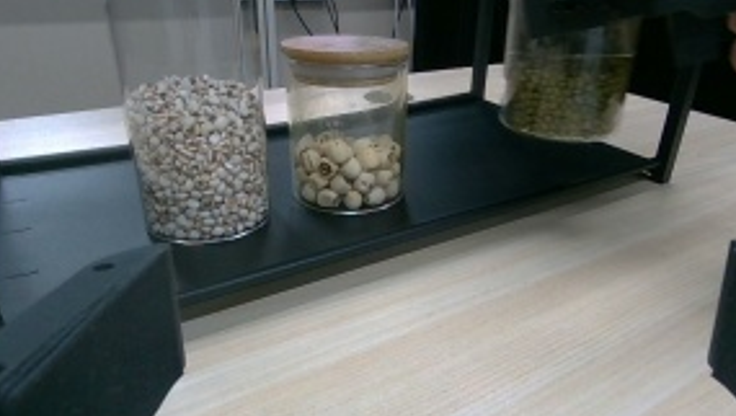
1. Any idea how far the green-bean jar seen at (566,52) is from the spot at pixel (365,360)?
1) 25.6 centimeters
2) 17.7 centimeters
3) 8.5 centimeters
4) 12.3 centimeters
2
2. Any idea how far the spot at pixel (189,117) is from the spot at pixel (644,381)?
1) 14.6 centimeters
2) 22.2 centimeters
2
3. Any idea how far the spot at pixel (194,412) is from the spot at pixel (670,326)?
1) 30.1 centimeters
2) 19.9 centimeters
2
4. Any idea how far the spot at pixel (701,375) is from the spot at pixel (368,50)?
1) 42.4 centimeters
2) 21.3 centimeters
2
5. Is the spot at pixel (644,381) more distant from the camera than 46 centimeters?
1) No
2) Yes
1
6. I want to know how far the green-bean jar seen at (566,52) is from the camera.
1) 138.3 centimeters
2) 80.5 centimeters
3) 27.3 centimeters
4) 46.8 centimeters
3
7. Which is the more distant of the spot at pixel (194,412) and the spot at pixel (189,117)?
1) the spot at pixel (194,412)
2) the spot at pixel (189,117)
2
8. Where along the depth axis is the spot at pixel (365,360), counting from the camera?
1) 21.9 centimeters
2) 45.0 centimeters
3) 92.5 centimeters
1
